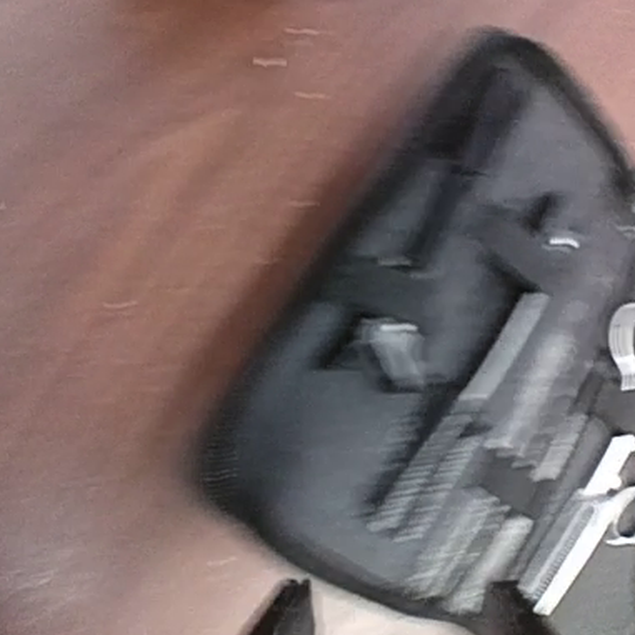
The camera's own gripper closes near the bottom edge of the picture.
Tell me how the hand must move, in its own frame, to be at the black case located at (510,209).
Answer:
right 0.042 m, up 0.038 m, forward 0.147 m
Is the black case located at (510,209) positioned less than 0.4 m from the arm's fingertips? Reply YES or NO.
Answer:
YES
